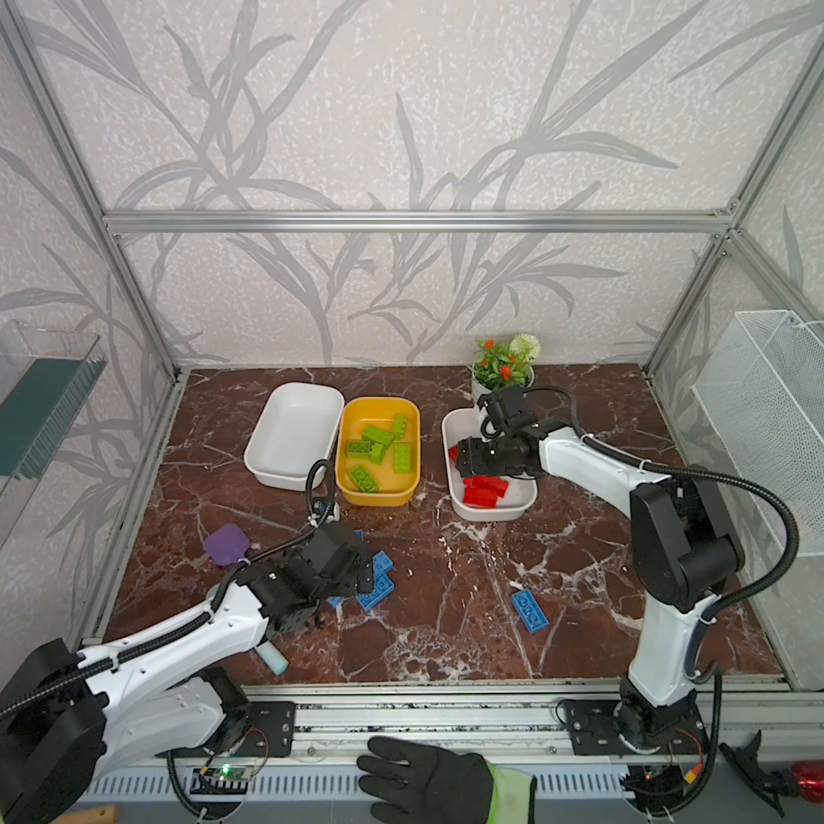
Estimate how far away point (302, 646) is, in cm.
82.7
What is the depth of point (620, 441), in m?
1.102
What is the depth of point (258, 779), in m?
0.714
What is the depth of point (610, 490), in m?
0.592
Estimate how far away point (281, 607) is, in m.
0.571
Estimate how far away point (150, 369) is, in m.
1.197
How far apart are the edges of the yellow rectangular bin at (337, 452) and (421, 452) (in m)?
0.174
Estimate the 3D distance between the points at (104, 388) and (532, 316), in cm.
92.8
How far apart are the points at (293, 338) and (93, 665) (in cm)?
86.8
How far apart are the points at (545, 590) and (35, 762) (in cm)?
74.1
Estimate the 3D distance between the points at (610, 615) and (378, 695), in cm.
41.2
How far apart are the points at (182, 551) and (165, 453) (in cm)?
24.5
